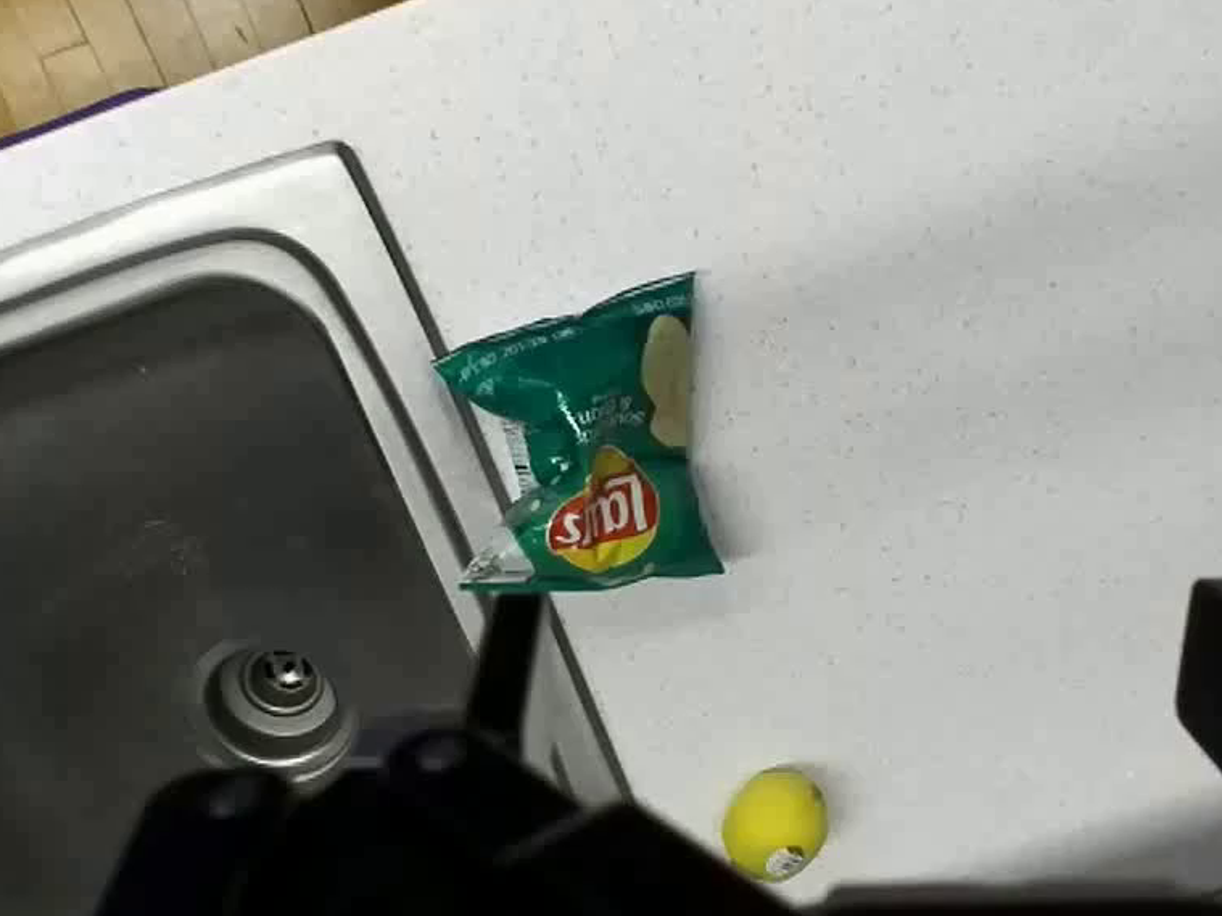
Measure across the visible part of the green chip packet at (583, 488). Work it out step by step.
Physical size ≈ 12.6 cm
Opposite edges: (563, 317), (595, 588)
Apparent size = sqrt((595 - 563)^2 + (588 - 317)^2) = 273 px
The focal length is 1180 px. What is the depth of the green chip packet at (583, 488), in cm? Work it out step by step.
Depth = focal length * physical size / apparent size = 1180 * 12.6 / 273 = 54.5 cm
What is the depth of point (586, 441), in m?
0.52
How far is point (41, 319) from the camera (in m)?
0.55
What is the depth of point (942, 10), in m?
0.53
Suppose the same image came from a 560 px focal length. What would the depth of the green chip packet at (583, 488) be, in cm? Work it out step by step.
Depth = focal length * physical size / apparent size = 560 * 12.6 / 273 = 25.8 cm
